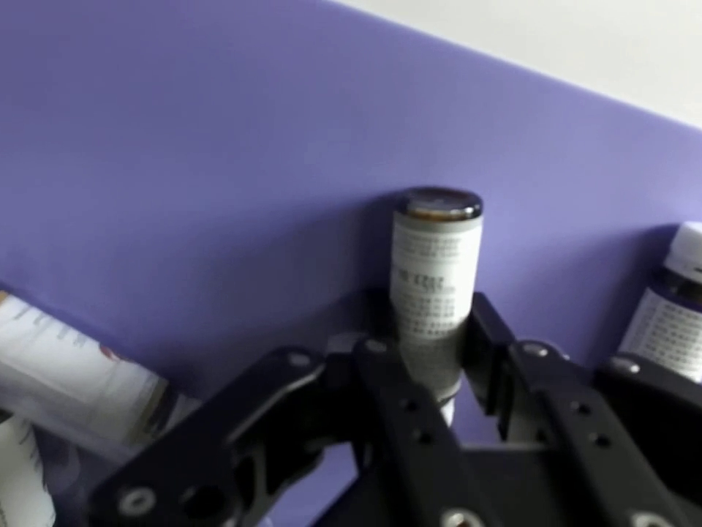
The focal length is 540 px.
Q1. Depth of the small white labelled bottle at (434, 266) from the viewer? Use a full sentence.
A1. Relative to the camera, the small white labelled bottle at (434, 266) sits at a depth of 14.6cm.

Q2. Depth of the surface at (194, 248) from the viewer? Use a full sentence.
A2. Relative to the camera, the surface at (194, 248) sits at a depth of 16.0cm.

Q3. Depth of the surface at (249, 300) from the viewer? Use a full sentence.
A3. Relative to the camera, the surface at (249, 300) sits at a depth of 16.8cm.

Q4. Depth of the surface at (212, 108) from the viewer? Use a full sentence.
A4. Relative to the camera, the surface at (212, 108) sits at a depth of 14.6cm.

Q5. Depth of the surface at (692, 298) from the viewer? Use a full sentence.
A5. Relative to the camera, the surface at (692, 298) sits at a depth of 16.0cm.

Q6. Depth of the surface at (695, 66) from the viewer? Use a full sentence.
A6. Relative to the camera, the surface at (695, 66) sits at a depth of 15.5cm.

